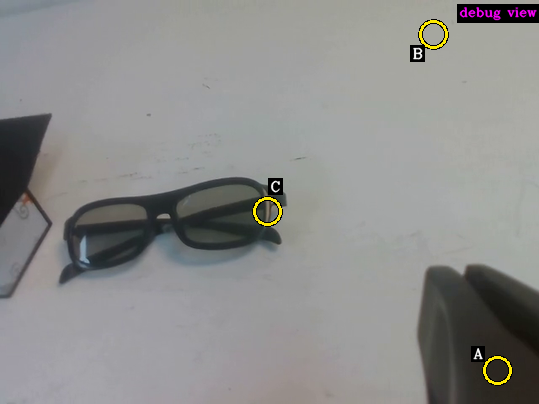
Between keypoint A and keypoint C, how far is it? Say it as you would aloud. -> Twenty-four centimetres.
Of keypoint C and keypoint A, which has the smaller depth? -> Keypoint A.
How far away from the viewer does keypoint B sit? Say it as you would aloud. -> Forty-six centimetres.
